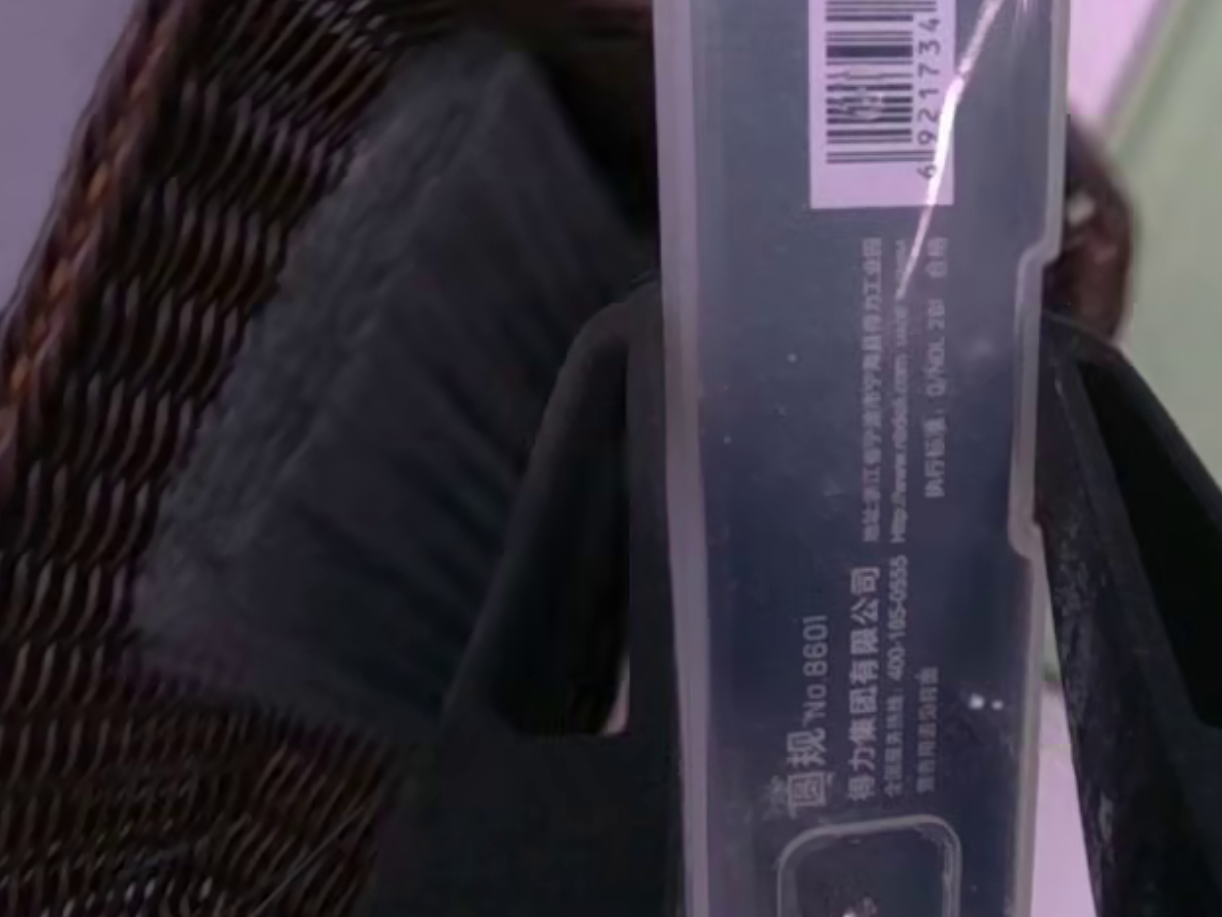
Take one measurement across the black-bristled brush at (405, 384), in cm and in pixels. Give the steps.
Actual size: about 12.8 cm
Edge pixels: (258, 699), (546, 85)
Size in pixels = sqrt((546 - 258)^2 + (699 - 85)^2) = 678 px
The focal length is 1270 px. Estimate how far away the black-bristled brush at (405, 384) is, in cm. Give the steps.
Distance = focal length * actual size / size in pixels = 1270 * 12.8 / 678 = 24.0 cm
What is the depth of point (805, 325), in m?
0.109
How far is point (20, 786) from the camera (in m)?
0.292
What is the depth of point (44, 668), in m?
0.284
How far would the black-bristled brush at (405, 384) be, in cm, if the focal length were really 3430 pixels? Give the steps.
Distance = focal length * actual size / size in pixels = 3430 * 12.8 / 678 = 64.8 cm
